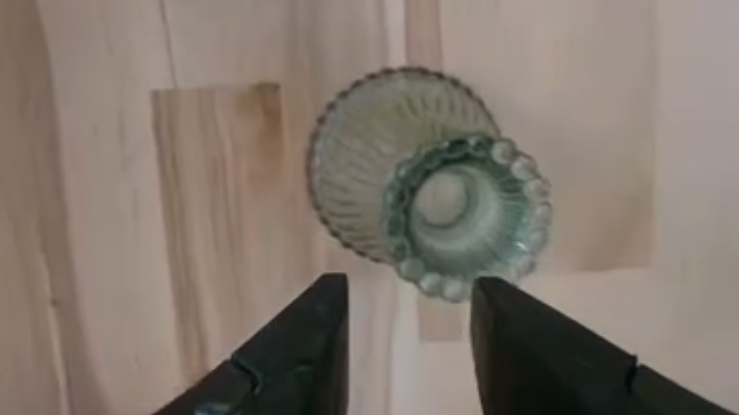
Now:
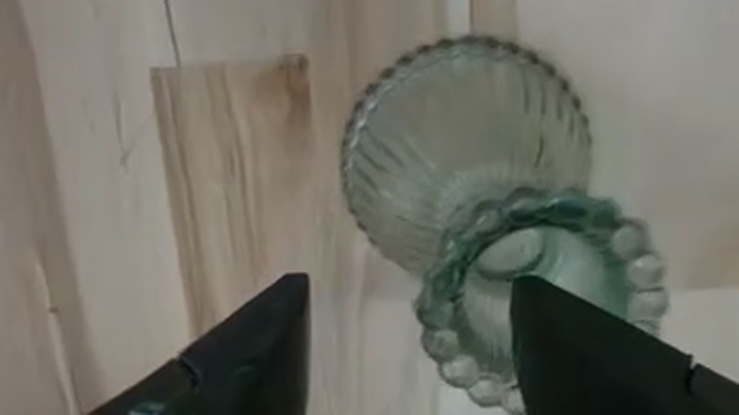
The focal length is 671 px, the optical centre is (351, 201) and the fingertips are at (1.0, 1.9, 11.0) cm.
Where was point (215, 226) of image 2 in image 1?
[201, 222]
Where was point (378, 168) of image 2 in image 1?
[336, 168]
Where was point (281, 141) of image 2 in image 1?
[258, 149]
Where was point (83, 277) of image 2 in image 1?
[82, 271]
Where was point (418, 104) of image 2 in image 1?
[368, 116]
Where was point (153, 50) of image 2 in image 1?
[155, 76]
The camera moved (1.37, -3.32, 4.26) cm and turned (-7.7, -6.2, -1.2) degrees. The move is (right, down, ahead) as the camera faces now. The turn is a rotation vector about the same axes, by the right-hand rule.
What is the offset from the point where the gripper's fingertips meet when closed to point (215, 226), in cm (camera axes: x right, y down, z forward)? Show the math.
In image 1: (201, 222)
Lens distortion: small
With the camera's turn undone = (201, 222) rotated by (7.7, 6.2, 1.2) degrees = (276, 130)
Parallax in y = 130 - 226 = -96 px
Pixels from centre = 130 - 201 = -71 px
Depth = (focal length * move down - pixels from centre * move ahead) / parallax = (671 * (-3.32) - (-71) * 4.26) / (-96) = (-2227.72 - (-302.46)) / (-96) = -1925.26 / (-96) = 20.1 cm
Right of the camera = (x - centre x) * depth / focal length = (215 - 351) * 20.1 / 671 = -4.1 cm
Down from the camera = (y - centre y) * depth / focal length = (226 - 201) * 20.1 / 671 = 0.7 cm
Offset = (right, down, depth) - fingertips = (-4.1, 0.7, 20.1) - (1.0, 1.9, 11.0) = (-5.1, -1.2, 9.1) cm
If I closed now, would that point be between the fingertips? no
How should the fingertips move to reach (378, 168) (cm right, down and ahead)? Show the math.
In image 1: (336, 168)
Lens distortion: small
With the camera's turn undone = (336, 168) rotated by (7.7, 6.2, 1.2) degrees = (411, 77)
Parallax in y = 77 - 168 = -91 px
Pixels from centre = 77 - 201 = -124 px
Depth = (focal length * move down - pixels from centre * move ahead) / parallax = (671 * (-3.32) - (-124) * 4.26) / (-91) = (-2227.72 - (-528.24)) / (-91) = -1699.48 / (-91) = 18.7 cm
Right of the camera = (x - centre x) * depth / focal length = (378 - 351) * 18.7 / 671 = 0.8 cm
Down from the camera = (y - centre y) * depth / focal length = (168 - 201) * 18.7 / 671 = -0.9 cm
Offset = (right, down, depth) - fingertips = (0.8, -0.9, 18.7) - (1.0, 1.9, 11.0) = (-0.2, -2.8, 7.7) cm
If I closed now, would that point be between the fingertips? no
